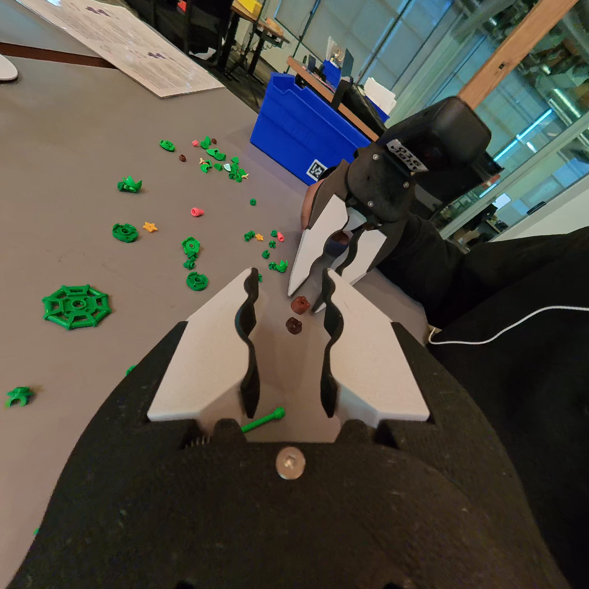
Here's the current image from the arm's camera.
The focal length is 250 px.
Depth of the spot at pixel (x=257, y=465) from the viewer?
Answer:
Close to 0.050 meters.
Depth of the spot at pixel (x=583, y=23) from the viewer?
Answer:
Close to 2.518 meters.
Depth of the spot at pixel (x=411, y=263) from the viewer?
Answer:
Close to 0.378 meters.
Depth of the spot at pixel (x=464, y=212) from the viewer?
Answer:
Close to 3.607 meters.
Depth of the spot at pixel (x=48, y=90) from the viewer?
Answer:
Close to 0.234 meters.
Depth of the spot at pixel (x=557, y=232) from the viewer?
Answer:
Close to 2.392 meters.
From this vantage point, how far off is the spot at pixel (x=285, y=229)?
Answer:
The camera is 0.330 meters from the spot at pixel (x=285, y=229).
